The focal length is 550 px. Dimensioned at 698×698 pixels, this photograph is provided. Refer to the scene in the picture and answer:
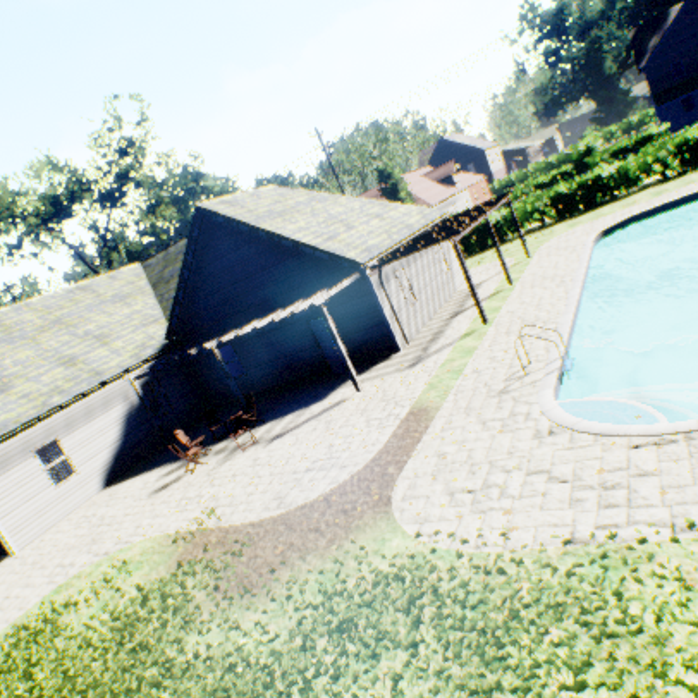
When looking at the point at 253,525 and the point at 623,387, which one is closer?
the point at 253,525

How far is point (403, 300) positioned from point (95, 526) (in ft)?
42.8

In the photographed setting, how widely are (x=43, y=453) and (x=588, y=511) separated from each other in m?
17.8

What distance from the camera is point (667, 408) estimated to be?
32.0 feet

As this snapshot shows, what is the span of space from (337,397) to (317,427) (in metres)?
2.16

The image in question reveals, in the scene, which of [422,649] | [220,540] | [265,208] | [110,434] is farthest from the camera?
[265,208]

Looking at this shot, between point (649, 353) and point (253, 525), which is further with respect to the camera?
point (649, 353)

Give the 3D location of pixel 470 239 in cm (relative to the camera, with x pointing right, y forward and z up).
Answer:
(776, 3603, 696)

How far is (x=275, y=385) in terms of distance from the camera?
75.1 ft

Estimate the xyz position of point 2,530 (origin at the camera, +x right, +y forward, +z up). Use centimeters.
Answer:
(-1073, 1649, -563)

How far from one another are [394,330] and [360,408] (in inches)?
195

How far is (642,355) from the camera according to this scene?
1709 cm

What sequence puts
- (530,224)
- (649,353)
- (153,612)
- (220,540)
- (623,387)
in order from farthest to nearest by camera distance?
(530,224) → (649,353) → (623,387) → (220,540) → (153,612)

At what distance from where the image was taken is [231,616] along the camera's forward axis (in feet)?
27.8

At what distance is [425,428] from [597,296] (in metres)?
12.2

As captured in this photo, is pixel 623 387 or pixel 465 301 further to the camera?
pixel 465 301

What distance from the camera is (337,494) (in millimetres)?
11016

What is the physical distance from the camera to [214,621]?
28.0ft

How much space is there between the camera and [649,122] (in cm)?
8203

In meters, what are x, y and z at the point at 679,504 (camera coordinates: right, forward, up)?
(4.01, 6.72, -1.90)

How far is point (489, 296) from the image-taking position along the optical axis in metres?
22.2

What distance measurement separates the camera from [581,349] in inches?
612

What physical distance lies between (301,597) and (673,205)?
2399cm
